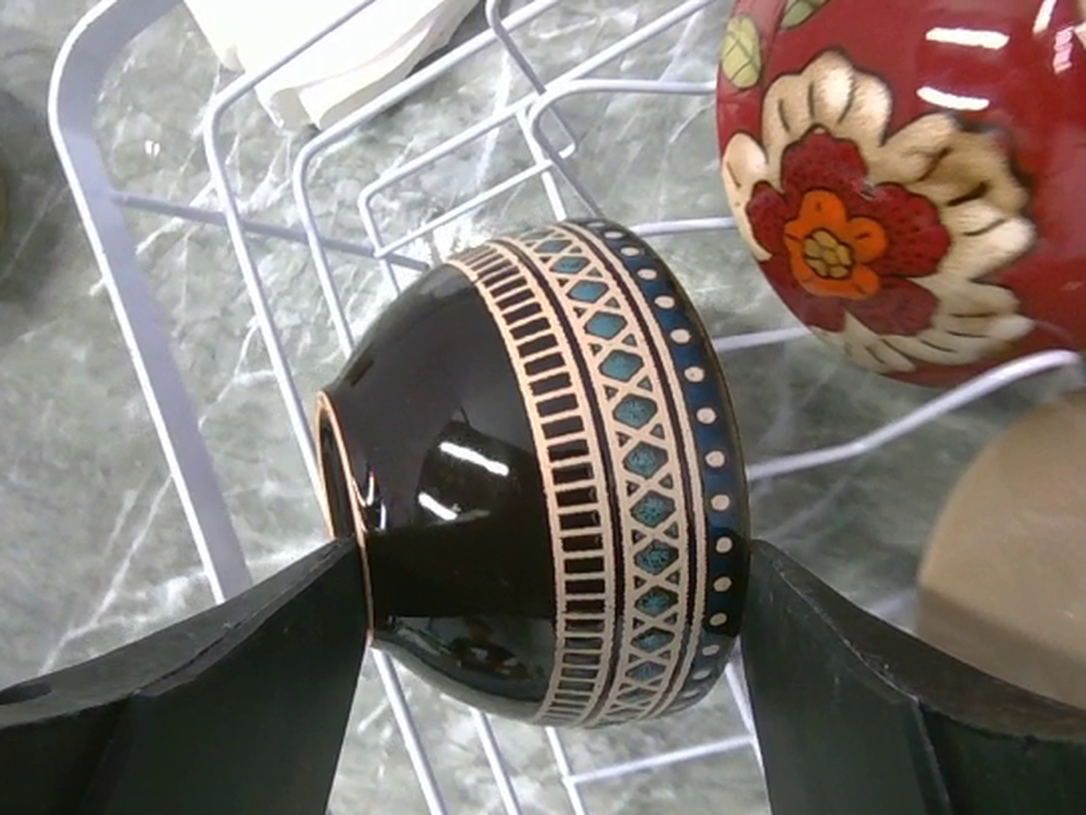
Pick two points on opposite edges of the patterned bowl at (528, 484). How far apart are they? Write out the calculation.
True span ≈ 9.4 cm
Opposite edges: (479, 245), (591, 726)
Span in the image = √((591 - 479)² + (726 - 245)²) = 494 px
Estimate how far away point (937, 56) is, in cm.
12.0
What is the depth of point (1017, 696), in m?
0.078
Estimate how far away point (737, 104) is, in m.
0.154
